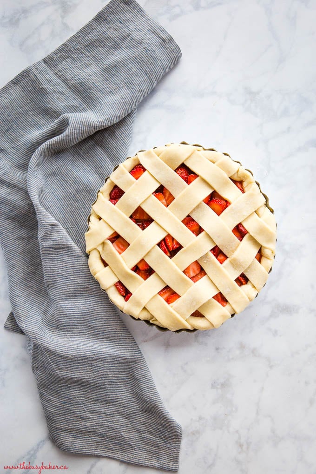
> I'd like to know the distance between pixel (239,110) and the unbaked pie seen at (180,236).
10.0 inches
> So how far away from us is the unbaked pie seen at (180,236) in this picture?
32.2 inches
> Distance of pixel (303,394) from the lens?
36.7 inches
> From this vantage point, how far off is pixel (279,364)?
36.8 inches
> At what distance from the camera does pixel (21,151) appear?
37.0 inches
